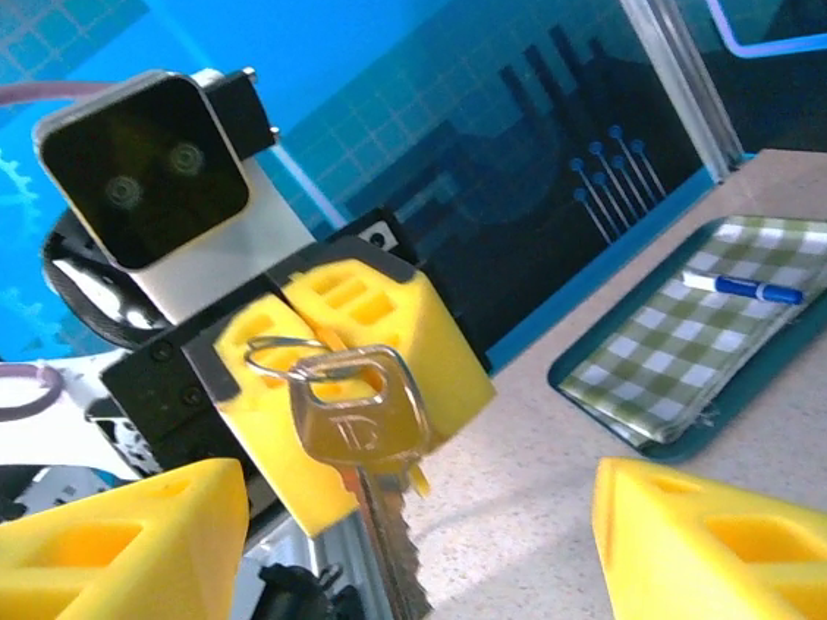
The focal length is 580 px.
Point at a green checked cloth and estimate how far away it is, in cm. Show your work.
Position in the image: (650, 378)
Edges: (607, 423), (808, 222)
Size in pixels = √((808 - 607)² + (423 - 222)²) = 284 px
Actual size ≈ 30.5 cm
Depth = focal length × actual size / size in pixels = 580 × 30.5 / 284 = 62.3 cm
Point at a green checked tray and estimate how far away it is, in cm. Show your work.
Position in the image: (686, 345)
Edges: (606, 427), (814, 221)
Size in pixels = √((814 - 606)² + (427 - 221)²) = 293 px
Actual size ≈ 30.8 cm
Depth = focal length × actual size / size in pixels = 580 × 30.8 / 293 = 61.0 cm
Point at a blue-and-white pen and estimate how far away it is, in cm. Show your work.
Position in the image: (703, 282)
Edges: (682, 277), (803, 298)
Size in pixels = √((803 - 682)² + (298 - 277)²) = 123 px
Actual size ≈ 12.9 cm
Depth = focal length × actual size / size in pixels = 580 × 12.9 / 123 = 60.8 cm
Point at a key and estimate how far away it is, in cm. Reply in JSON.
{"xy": [373, 437], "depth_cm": 10.0}
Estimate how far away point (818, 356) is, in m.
0.498
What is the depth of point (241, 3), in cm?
65.1
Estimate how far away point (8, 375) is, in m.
0.352
